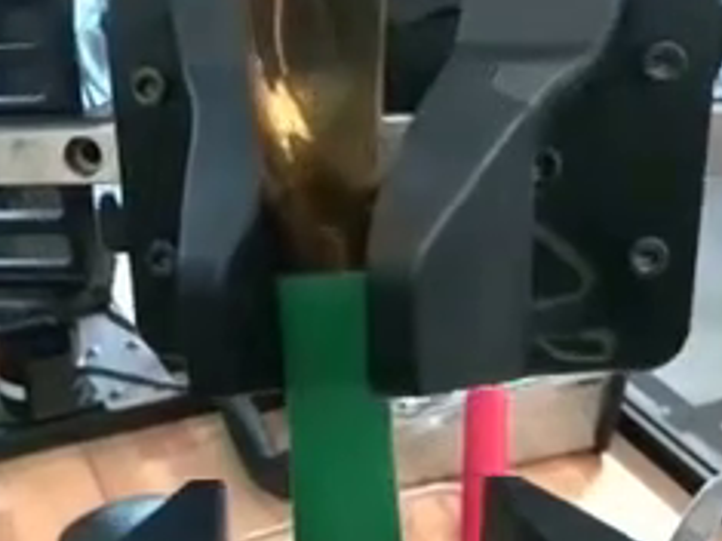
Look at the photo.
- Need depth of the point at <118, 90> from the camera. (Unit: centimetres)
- 14.3 centimetres from the camera.
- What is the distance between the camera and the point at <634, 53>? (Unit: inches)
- The point at <634, 53> sits about 5.2 inches away.
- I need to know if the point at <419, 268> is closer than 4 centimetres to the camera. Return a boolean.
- false
